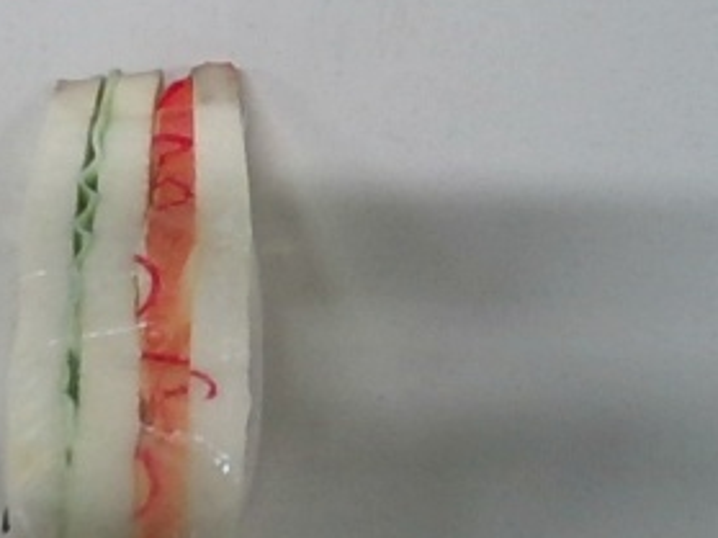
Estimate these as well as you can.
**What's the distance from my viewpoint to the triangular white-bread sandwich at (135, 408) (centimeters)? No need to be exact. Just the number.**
19

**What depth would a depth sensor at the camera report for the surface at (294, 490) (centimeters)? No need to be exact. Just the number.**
28

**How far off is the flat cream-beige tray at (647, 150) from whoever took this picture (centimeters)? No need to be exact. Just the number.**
26

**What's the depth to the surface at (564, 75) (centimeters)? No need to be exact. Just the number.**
26

